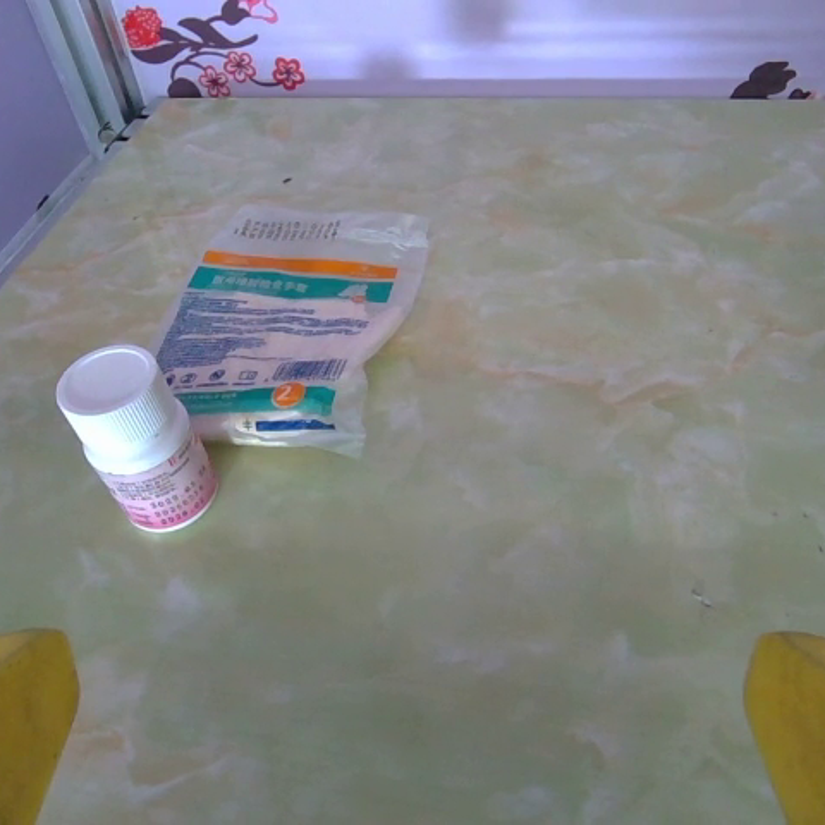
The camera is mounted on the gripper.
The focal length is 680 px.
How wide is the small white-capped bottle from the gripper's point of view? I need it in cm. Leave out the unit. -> 2.7
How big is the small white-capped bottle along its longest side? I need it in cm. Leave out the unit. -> 5.6
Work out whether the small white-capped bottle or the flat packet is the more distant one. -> flat packet
